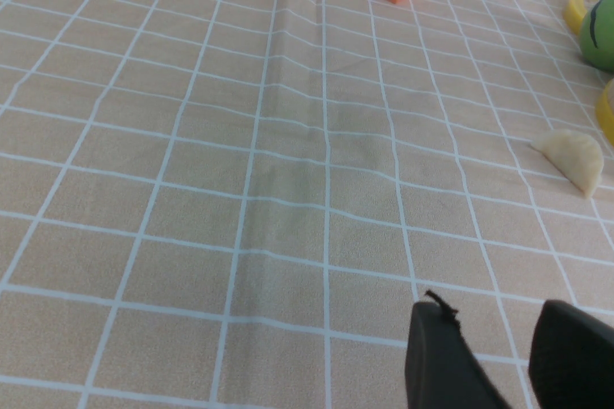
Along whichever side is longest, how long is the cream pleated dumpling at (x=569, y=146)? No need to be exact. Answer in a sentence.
That's around 0.06 meters.
